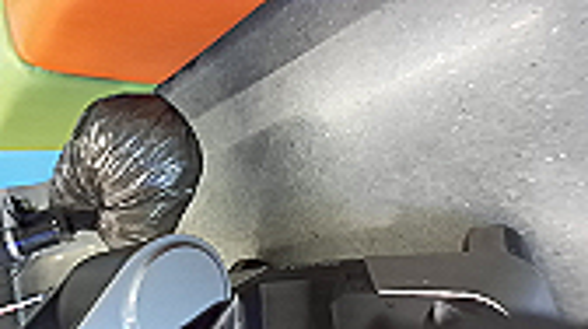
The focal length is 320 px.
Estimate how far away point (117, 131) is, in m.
0.53
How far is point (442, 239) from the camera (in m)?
0.60
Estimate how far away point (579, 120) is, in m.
0.48
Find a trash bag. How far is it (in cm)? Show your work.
Pixel: (131, 166)
Opposite edges: (98, 231), (164, 99)
Apparent span = √((164 - 98)² + (231 - 99)²) = 148 px
Physical span ≈ 27.0 cm
Distance from the camera = focal length × physical span / apparent span = 320 × 27.0 / 148 = 58.4 cm
